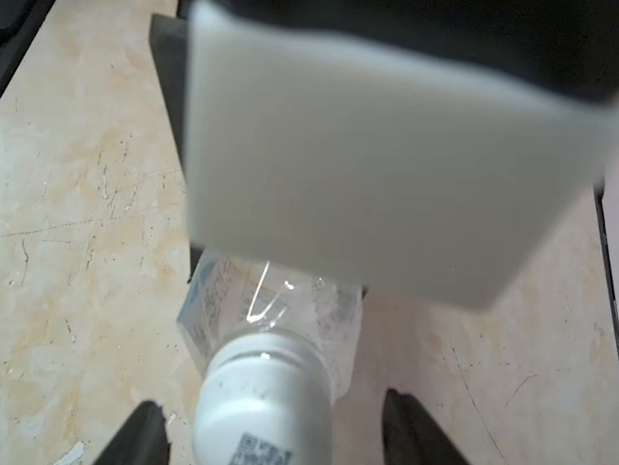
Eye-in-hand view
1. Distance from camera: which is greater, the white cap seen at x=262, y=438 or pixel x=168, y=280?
Looks like pixel x=168, y=280.
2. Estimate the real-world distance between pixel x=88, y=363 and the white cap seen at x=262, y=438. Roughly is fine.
They're about 25 cm apart.
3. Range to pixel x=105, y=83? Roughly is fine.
Approximately 35 cm.
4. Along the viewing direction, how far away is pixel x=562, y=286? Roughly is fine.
Pixel x=562, y=286 sits about 55 cm away.
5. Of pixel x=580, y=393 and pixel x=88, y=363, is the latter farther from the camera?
No.
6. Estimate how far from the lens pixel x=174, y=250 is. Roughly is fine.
Its depth is about 34 cm.
